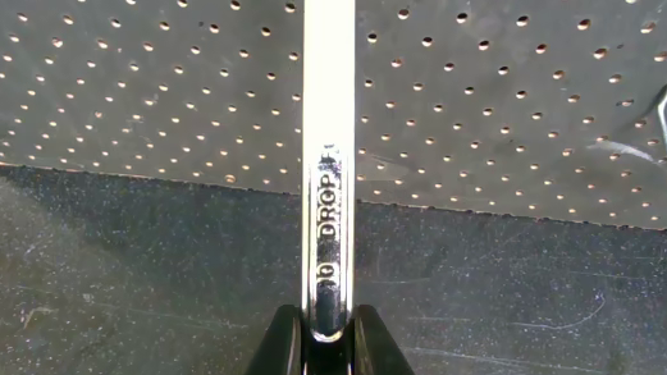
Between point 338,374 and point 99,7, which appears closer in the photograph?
point 338,374

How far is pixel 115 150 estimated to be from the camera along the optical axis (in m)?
0.289

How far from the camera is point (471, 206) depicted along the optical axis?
293 millimetres

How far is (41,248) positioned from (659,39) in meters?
0.374

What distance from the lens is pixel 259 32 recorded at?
0.664 ft

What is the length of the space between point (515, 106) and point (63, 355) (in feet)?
0.967

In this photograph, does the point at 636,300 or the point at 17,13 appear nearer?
the point at 17,13

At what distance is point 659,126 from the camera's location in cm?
22.2

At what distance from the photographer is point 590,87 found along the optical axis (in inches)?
8.18

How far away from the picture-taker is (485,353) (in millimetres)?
244

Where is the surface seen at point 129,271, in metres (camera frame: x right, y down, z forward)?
(-0.135, 0.056, 0.270)

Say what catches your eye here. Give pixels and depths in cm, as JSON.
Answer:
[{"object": "wrench", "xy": [325, 141], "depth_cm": 8.2}]

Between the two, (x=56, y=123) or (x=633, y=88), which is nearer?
(x=633, y=88)

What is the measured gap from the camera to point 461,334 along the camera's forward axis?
0.250 metres

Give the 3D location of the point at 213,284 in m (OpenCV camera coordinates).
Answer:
(-0.078, 0.063, 0.266)

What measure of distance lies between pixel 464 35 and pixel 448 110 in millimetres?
46

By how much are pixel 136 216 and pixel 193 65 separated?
131 mm

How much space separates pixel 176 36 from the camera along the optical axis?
20.9 centimetres
